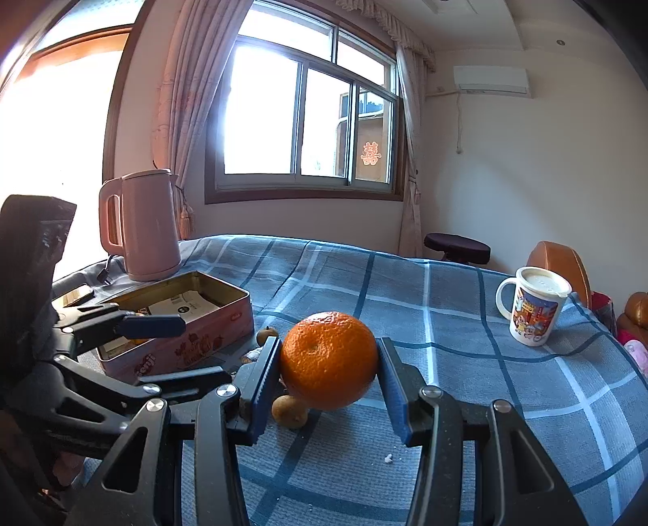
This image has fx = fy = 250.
How far should the jaws open to grab the large orange?
A. 42 millimetres B. 21 millimetres
A.
Of the large orange and the cartoon mug, which sits deeper in the scene?
A. the cartoon mug B. the large orange
A.
